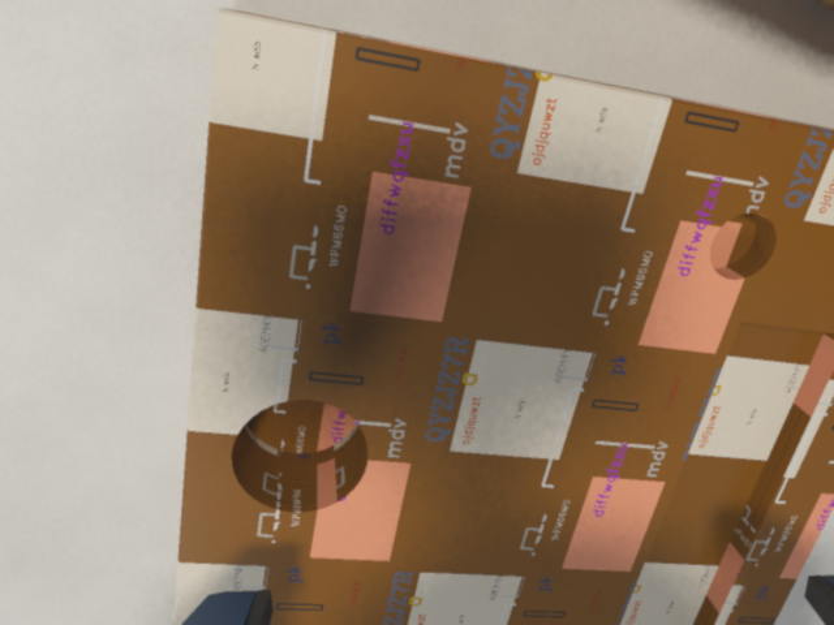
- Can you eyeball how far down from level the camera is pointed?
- 65°
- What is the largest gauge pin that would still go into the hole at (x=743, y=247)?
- 1.3 centimetres
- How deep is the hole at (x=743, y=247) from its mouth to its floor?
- 0.6 centimetres
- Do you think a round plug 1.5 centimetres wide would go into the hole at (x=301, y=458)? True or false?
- True
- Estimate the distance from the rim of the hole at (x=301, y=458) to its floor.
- 2.0 centimetres
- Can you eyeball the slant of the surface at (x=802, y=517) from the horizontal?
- 0°
